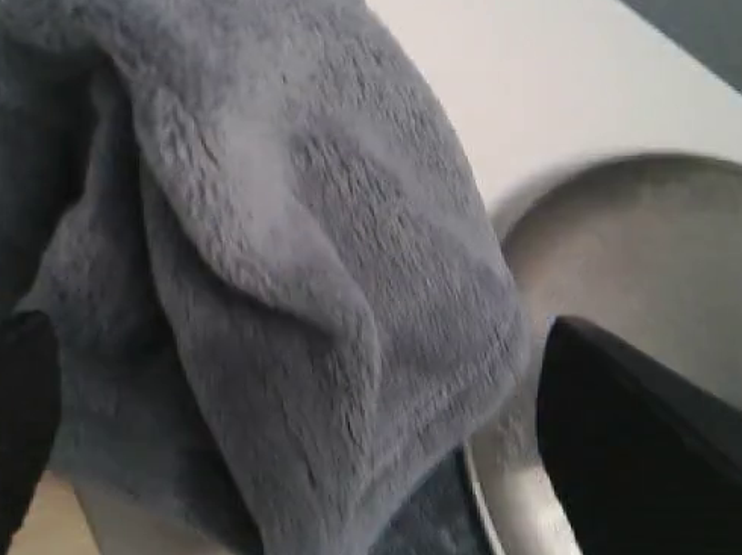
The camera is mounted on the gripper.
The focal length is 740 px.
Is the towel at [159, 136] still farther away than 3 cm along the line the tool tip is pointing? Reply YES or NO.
YES

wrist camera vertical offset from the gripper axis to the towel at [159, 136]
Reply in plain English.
In the wrist camera image, the vertical offset of the towel at [159, 136] from the gripper's pointing line is 3.1 cm up.

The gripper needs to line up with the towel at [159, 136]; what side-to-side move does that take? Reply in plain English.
I need to move sideways to line up with the towel at [159, 136], and the move is 2.9 cm to the left.

